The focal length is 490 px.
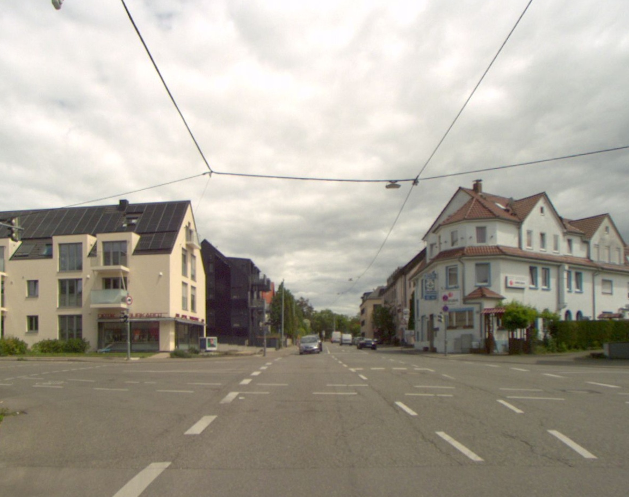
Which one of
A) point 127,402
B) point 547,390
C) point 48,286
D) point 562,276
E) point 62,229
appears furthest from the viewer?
point 562,276

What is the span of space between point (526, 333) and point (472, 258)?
7.52 metres

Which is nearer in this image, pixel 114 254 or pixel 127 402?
pixel 127 402

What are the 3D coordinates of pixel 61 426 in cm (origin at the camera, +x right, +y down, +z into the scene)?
(-450, 310, 775)

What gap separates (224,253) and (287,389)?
4172cm

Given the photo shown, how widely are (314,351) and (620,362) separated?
2000 centimetres

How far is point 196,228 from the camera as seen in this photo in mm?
43192

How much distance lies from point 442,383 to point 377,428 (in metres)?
7.40

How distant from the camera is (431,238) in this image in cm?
4632

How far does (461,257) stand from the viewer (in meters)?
38.9

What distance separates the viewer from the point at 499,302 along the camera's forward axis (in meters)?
38.3

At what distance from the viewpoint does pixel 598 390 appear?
1354cm

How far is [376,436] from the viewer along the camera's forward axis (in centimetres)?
722

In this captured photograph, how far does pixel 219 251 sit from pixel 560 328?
33.1 m

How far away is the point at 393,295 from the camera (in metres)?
82.0

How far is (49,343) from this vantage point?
3285 cm

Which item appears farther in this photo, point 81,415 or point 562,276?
point 562,276

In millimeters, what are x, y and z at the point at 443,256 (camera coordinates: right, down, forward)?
(9825, 843, 41016)

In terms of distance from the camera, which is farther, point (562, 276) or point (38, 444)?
point (562, 276)

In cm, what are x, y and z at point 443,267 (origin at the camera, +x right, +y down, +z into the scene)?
(984, 173, 4084)

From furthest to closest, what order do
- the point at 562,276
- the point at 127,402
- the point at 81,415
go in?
the point at 562,276 → the point at 127,402 → the point at 81,415

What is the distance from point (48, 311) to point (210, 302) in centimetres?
1971

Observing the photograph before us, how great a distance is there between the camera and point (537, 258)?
41.2 meters
